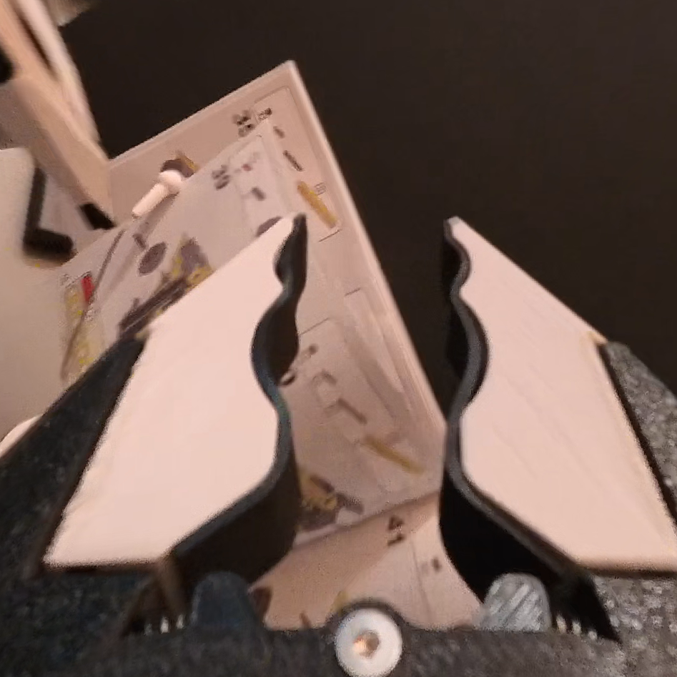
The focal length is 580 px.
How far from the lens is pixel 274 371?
0.103m

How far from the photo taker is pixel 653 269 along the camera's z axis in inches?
7.26

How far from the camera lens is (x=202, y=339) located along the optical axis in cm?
9.6

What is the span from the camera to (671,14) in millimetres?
180

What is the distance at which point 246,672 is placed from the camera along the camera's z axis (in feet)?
0.178

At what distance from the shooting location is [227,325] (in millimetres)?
99

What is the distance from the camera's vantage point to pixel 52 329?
398 millimetres

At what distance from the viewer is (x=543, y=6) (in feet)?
0.646

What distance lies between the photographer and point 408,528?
0.210m
